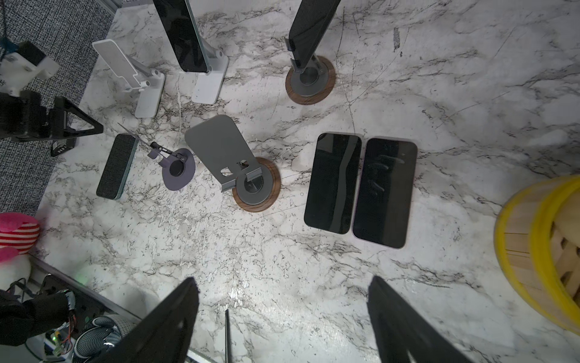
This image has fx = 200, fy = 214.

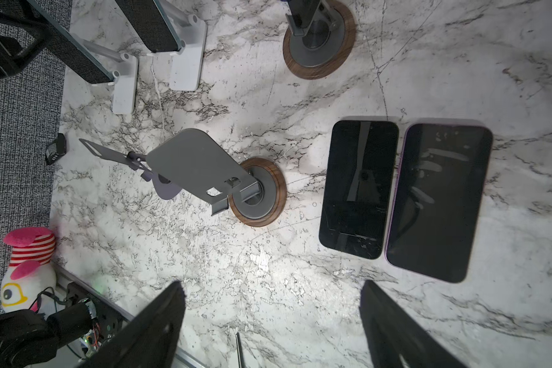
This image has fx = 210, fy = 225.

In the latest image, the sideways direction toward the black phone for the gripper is right.
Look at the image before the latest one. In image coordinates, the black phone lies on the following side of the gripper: left.
